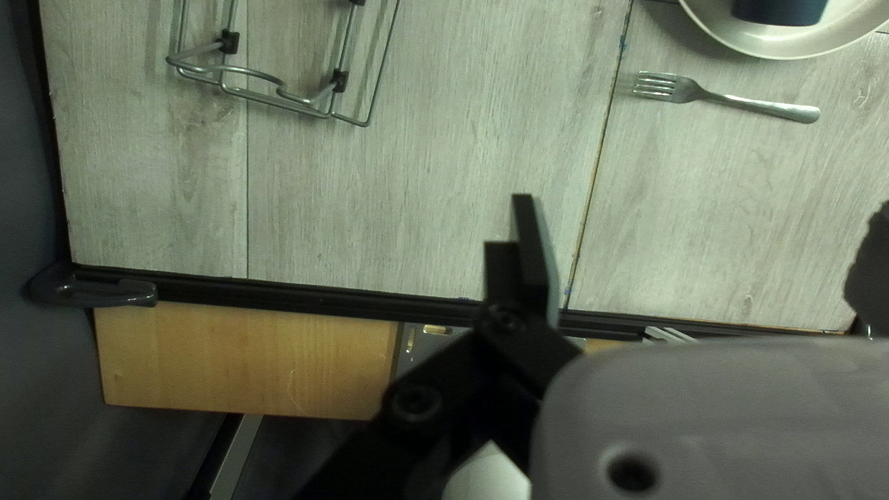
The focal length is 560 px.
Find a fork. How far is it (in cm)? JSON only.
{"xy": [670, 88], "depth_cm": 48.4}
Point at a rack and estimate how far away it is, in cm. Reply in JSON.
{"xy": [291, 101], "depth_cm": 47.2}
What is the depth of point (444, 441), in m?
0.098
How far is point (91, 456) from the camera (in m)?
0.538
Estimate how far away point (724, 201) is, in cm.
52.7
